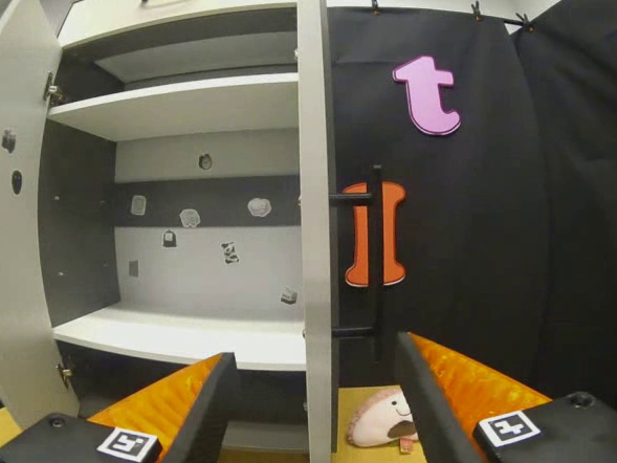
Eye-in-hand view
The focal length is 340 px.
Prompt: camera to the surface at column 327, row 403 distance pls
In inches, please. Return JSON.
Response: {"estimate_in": 7.5}

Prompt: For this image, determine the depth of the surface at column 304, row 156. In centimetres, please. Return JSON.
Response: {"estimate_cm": 17.9}

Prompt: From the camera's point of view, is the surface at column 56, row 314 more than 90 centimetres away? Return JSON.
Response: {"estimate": false}

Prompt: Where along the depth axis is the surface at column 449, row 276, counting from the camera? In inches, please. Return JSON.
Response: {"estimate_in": 35.1}

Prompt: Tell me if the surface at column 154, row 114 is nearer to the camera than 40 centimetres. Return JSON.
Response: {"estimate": false}

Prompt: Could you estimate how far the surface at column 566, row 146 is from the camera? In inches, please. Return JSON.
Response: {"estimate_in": 31.4}

